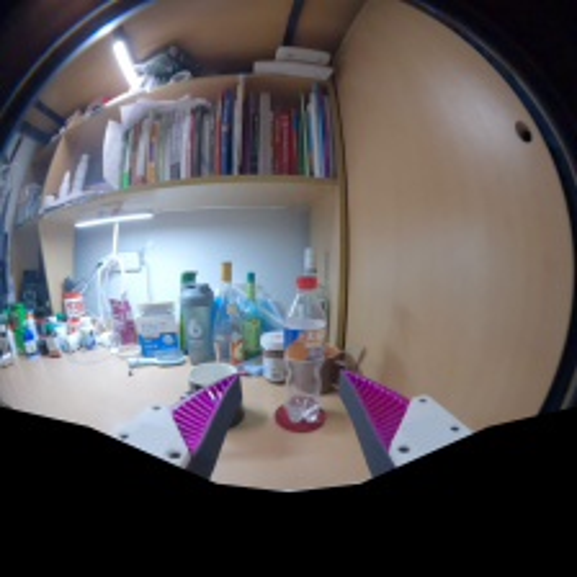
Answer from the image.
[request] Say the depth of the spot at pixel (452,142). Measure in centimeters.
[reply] approximately 16.8 centimeters
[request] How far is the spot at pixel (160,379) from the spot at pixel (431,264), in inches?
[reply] approximately 24.1 inches
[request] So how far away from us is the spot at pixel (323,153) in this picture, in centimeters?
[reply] approximately 47.3 centimeters
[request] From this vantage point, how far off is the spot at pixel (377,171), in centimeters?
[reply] approximately 35.4 centimeters
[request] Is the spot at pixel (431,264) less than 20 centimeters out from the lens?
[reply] no
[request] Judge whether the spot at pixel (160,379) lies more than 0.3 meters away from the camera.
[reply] yes
